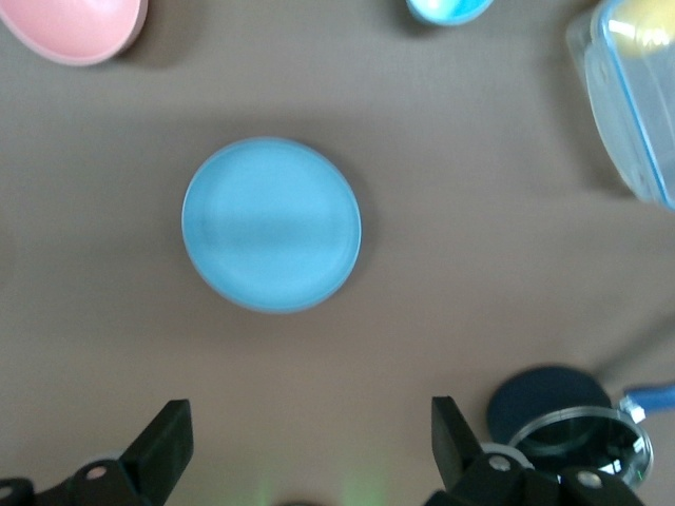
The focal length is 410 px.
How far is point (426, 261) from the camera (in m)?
0.48
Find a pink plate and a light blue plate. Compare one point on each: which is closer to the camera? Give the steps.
Pink plate: pixel (71, 32), depth ≈ 39.0 cm
Light blue plate: pixel (272, 218), depth ≈ 47.1 cm
Depths: 39.0 < 47.1
Closer: pink plate
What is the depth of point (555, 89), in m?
0.41
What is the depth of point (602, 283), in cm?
48.2
